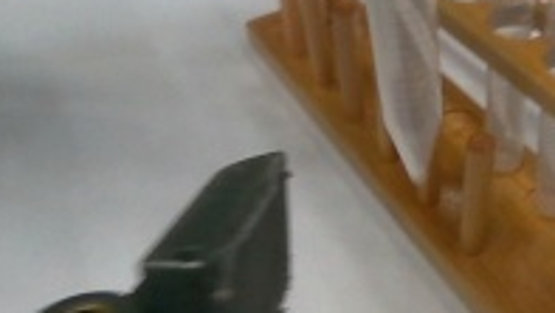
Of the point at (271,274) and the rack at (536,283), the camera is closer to the point at (271,274).
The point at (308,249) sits 25.7 cm from the camera.
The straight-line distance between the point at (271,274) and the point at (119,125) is 25.9 cm.
